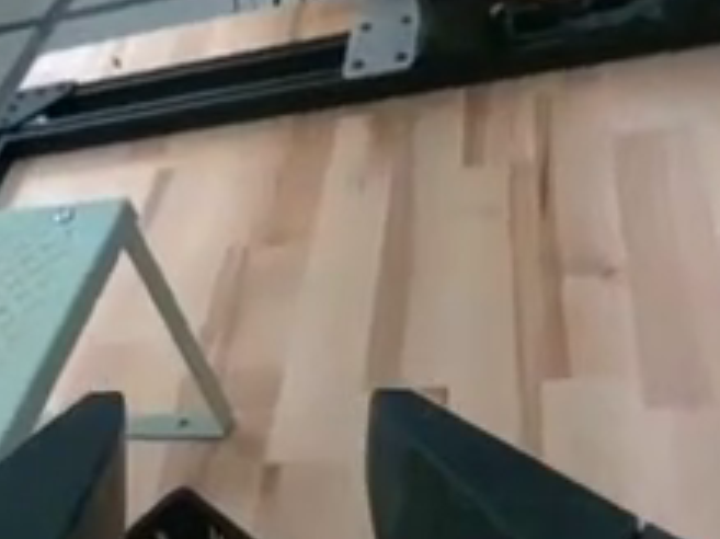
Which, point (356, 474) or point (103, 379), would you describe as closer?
point (356, 474)

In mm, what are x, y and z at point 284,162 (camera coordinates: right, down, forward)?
(-56, -75, 752)

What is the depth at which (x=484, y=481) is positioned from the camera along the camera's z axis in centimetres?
8.7

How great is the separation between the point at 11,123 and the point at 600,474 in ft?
1.936

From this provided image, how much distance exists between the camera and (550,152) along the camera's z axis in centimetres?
68.8

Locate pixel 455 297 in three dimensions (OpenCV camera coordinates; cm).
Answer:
(4.8, 1.5, 60.5)

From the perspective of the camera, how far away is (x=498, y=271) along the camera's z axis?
0.614 m

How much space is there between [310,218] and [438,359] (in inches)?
6.37

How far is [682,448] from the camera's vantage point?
1.633ft

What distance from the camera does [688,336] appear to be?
548mm

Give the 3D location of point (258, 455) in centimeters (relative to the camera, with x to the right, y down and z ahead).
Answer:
(-5.4, 9.4, 54.4)

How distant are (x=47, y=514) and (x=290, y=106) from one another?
2.419ft

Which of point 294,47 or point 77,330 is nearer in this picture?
point 77,330

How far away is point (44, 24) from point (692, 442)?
322.5cm

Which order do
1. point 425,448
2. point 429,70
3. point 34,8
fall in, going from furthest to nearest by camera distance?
point 34,8 → point 429,70 → point 425,448

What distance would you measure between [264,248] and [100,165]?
205mm

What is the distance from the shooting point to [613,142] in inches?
26.83

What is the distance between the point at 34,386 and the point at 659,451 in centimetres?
27.6

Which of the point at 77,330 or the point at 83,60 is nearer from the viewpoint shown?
the point at 77,330

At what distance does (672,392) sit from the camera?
523mm

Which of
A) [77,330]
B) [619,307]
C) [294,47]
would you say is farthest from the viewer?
[294,47]

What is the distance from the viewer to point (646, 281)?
0.585 metres

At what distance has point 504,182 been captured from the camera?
0.674m
